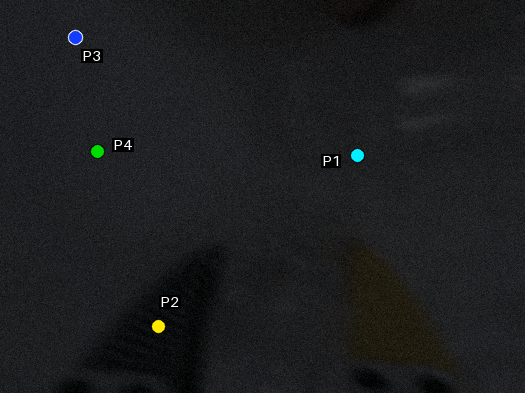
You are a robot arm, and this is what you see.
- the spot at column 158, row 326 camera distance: 9.1cm.
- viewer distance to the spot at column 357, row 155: 12.5cm.
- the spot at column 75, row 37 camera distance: 12.0cm.
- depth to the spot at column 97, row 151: 13.2cm.
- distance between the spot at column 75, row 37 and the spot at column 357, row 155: 10.1cm.
